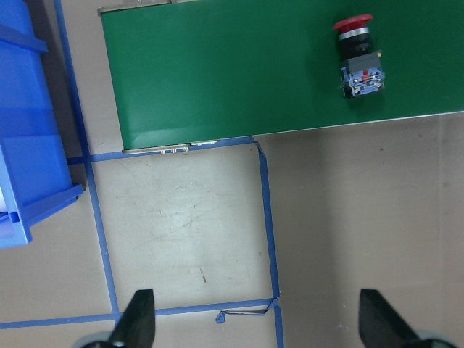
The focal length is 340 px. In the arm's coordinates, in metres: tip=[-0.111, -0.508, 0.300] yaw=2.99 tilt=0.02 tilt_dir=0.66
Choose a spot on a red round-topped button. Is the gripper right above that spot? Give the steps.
Red round-topped button: pixel (357, 22)
Spot straight below the gripper: (247, 189)
Gap right in the picture ≈ 0.112 m
Gap up in the picture ≈ 0.186 m
Picture right, in the arm's axes = (cos(yaw), sin(yaw)) = (cos(2.99), sin(2.99)) = (-0.989, 0.151)
Picture up, in the arm's axes = (-sin(yaw), cos(yaw)) = (-0.151, -0.989)
Move = gap right × picture right + gap up × picture up = 0.112 × (-0.989, 0.151) + 0.186 × (-0.151, -0.989) = (-0.139, -0.167) m
Goal = tip + move = (-0.111, -0.508) + (-0.139, -0.167) = (-0.250, -0.675) m
Length of the move = √((-0.139)² + (-0.167)²) = 0.217 m
Lined up (within 0.02 m)? 0.217 ≥ 0.02, so no
